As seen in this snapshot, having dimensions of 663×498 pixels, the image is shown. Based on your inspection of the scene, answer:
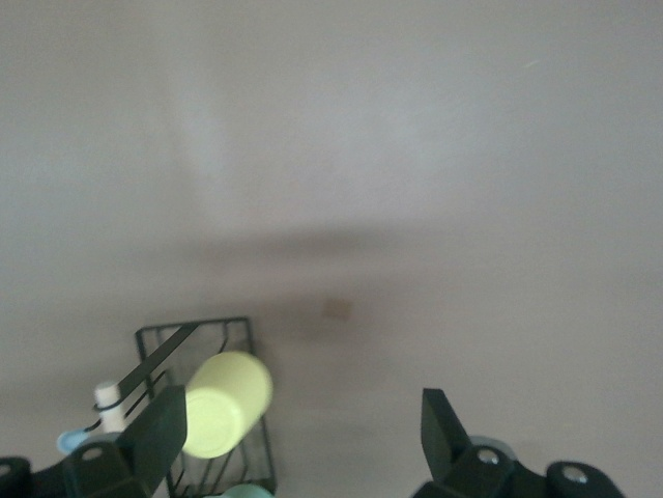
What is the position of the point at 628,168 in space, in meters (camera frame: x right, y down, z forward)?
(0.309, -0.086, 0.416)

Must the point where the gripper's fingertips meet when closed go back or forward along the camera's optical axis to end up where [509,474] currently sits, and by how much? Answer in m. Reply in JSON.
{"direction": "back", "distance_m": 0.065}

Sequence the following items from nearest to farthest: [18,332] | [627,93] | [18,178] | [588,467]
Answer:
1. [588,467]
2. [627,93]
3. [18,178]
4. [18,332]

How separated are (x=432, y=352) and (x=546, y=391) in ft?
0.463

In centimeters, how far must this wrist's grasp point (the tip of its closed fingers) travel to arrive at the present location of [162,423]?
5.7

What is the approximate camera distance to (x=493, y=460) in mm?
102

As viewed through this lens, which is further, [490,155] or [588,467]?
[490,155]

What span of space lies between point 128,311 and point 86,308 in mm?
50

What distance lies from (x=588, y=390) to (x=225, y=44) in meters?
0.554

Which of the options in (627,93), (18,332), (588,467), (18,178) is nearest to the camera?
(588,467)

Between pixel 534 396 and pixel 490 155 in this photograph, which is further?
pixel 534 396

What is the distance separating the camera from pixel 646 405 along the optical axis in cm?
45.7

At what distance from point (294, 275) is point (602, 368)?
366 millimetres

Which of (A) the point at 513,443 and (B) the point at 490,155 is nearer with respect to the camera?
(B) the point at 490,155

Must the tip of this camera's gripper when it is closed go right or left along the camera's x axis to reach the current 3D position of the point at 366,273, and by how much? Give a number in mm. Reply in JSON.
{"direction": "right", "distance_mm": 46}

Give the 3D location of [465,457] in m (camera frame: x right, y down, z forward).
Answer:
(0.035, 0.055, 0.105)

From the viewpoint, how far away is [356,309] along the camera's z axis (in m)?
0.452

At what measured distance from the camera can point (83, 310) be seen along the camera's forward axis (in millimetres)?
461

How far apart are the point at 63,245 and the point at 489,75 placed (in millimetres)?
498

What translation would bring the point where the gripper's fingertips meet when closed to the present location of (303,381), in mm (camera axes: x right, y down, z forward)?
(-25, 93, 304)

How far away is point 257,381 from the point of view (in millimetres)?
382

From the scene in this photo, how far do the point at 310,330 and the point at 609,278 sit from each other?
33.5cm

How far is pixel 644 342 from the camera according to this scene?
0.446 metres

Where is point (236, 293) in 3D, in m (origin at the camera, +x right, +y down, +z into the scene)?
(-0.110, 0.048, 0.453)

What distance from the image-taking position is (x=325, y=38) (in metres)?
0.407

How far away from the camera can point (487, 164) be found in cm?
42.1

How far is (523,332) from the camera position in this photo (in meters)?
0.449
